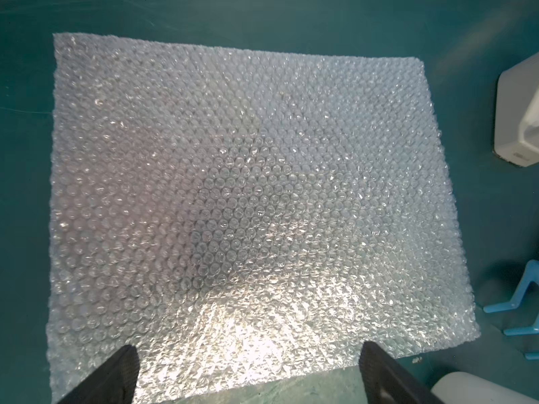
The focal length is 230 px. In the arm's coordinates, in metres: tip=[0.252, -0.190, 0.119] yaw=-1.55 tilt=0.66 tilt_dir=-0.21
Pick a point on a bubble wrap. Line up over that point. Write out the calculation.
Bubble wrap: at (244, 192)
Where the gripper would land: (229, 293)
Gap right in the picture ≈ 0.013 m
Gap up in the picture ≈ 0.084 m
Picture right, in the arm's axes = (cos(yaw), sin(yaw)) = (cos(-1.55), sin(-1.55)) = (0.021, -1.000)
Picture up, in the arm's axes = (-sin(yaw), cos(yaw)) = (1.000, 0.021)
Move = gap right × picture right + gap up × picture up = 0.013 × (0.021, -1.000) + 0.084 × (1.000, 0.021) = (0.084, -0.011) m
Goal = tip + move = (0.252, -0.190) + (0.084, -0.011) = (0.336, -0.201) m
Distance to move = √(0.084² + (-0.011)²) = 0.085 m
Lined up before moving (within 0.02 m)? 0.085 ≥ 0.02, so no
